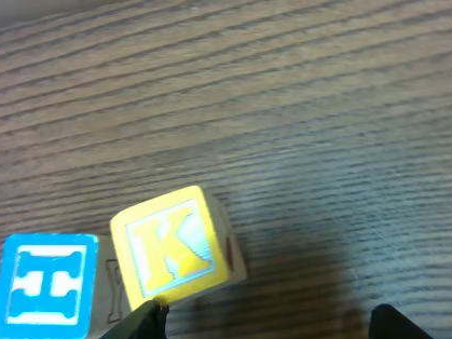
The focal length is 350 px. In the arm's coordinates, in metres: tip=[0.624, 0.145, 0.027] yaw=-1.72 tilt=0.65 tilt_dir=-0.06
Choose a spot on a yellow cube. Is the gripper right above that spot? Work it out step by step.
Yellow cube: at (179, 255)
Going straight down, the gripper lands at: (283, 309)
Error right in the image ≈ -0.029 m
Error up in the image ≈ 0.018 m
Image right, in the arm's axes = (cos(yaw), sin(yaw)) = (cos(-1.72), sin(-1.72)) = (-0.149, -0.989)
Image up, in the arm's axes = (-sin(yaw), cos(yaw)) = (0.989, -0.149)
Move = error right × image right + error up × image up = -0.029 × (-0.149, -0.989) + 0.018 × (0.989, -0.149) = (0.022, 0.026) m
New position = tip + move = (0.624, 0.145) + (0.022, 0.026) = (0.646, 0.171) m
Length of the move = √(0.022² + 0.026²) = 0.034 m
Lined up (within 0.02 m)? 0.034 ≥ 0.02, so no
